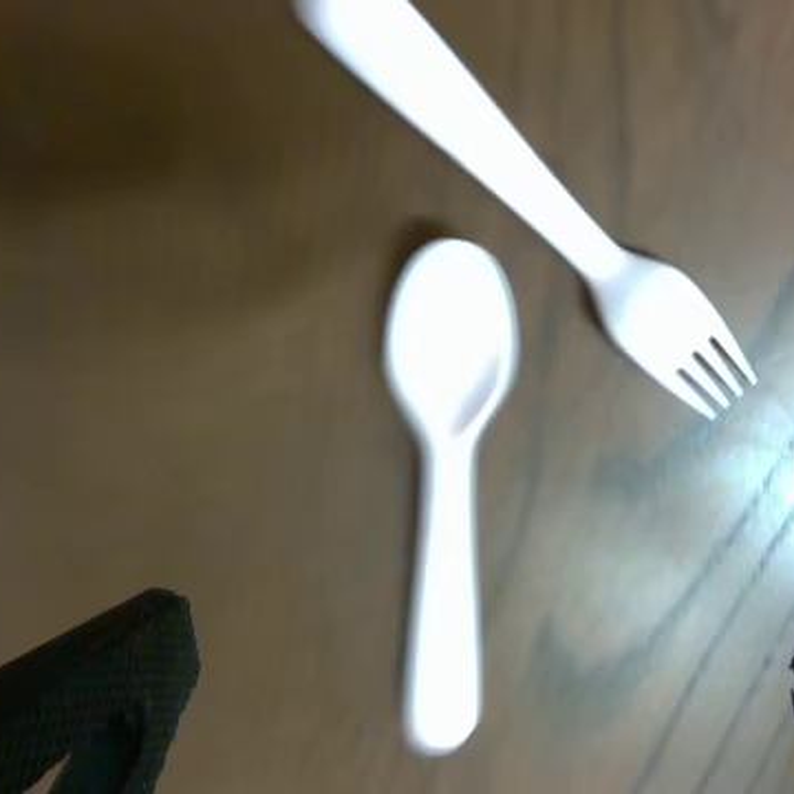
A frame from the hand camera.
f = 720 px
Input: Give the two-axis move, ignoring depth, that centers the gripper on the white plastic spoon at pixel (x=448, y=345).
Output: Left: 1.1 centimetres, up: 0.4 centimetres.
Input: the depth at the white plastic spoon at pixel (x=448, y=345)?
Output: 19.0 centimetres.
